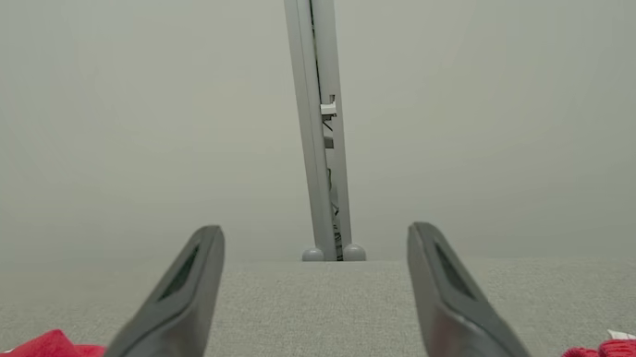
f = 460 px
Input: Is the surface at (9, 214) nearer to the camera than the surface at (620, 156), or the other way round?
Output: the surface at (620, 156)
Input: Nearer to camera: the surface at (402, 287), or the surface at (253, 48)?
Output: the surface at (402, 287)
Input: Could you tell me how far apart the surface at (402, 287) and the surface at (363, 197) really are?
Output: 13.3 in
